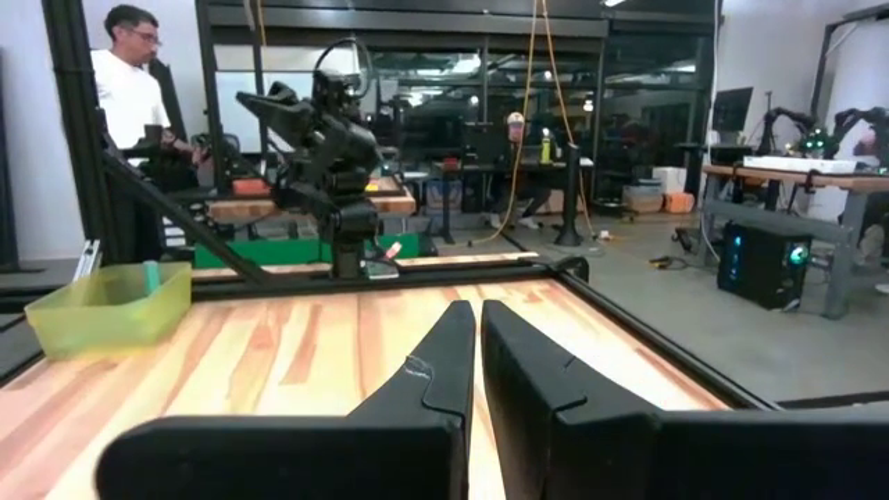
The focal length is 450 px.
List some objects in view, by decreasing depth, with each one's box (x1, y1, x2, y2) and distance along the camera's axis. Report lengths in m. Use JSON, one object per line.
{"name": "orange storage bin", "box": [664, 193, 695, 214], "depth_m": 5.596}
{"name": "white box", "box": [653, 167, 686, 194], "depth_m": 5.531}
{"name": "black monitor", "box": [463, 122, 508, 165], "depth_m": 4.285}
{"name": "black monitor", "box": [713, 88, 753, 132], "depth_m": 3.802}
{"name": "black computer tower", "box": [717, 224, 813, 310], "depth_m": 2.936}
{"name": "white box", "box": [745, 157, 857, 175], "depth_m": 2.882}
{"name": "wooden workbench", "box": [703, 165, 889, 193], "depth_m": 2.495}
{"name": "teal cylindrical object", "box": [143, 261, 161, 296], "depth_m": 0.661}
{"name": "wooden workbench", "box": [0, 281, 724, 500], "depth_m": 0.546}
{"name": "yellow-green plastic bin", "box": [25, 262, 192, 358], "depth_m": 0.524}

